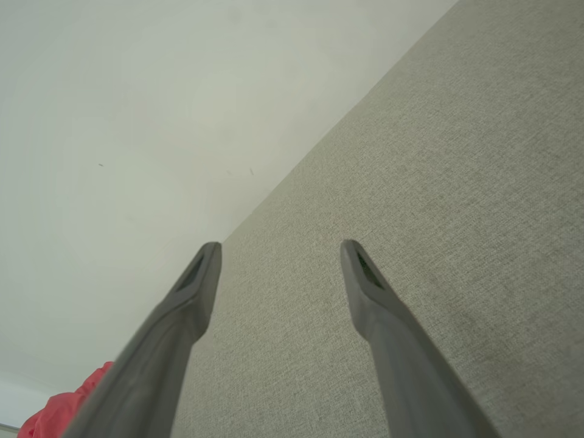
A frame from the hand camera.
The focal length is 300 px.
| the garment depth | 43.3 centimeters |
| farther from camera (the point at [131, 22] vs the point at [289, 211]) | the point at [131, 22] |
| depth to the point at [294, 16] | 53.1 centimeters |
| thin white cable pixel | not in view |
